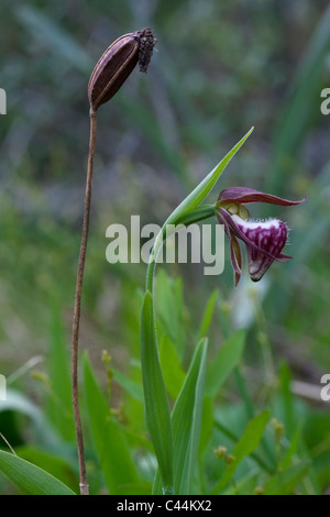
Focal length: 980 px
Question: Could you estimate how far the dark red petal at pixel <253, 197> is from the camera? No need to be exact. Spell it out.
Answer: two hundred forty-nine millimetres

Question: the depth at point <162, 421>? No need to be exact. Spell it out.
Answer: two hundred forty-one millimetres

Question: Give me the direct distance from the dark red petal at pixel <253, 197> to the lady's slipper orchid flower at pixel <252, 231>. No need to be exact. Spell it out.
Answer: twelve millimetres

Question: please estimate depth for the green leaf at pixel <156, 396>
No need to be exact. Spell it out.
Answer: two hundred thirty-nine millimetres

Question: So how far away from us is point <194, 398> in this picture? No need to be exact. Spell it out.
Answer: two hundred fifty-six millimetres

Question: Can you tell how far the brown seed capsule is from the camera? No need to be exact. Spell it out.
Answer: two hundred thirty-seven millimetres

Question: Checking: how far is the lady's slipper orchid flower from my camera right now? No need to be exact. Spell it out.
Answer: two hundred forty-one millimetres

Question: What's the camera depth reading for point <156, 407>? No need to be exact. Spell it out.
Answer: two hundred forty millimetres

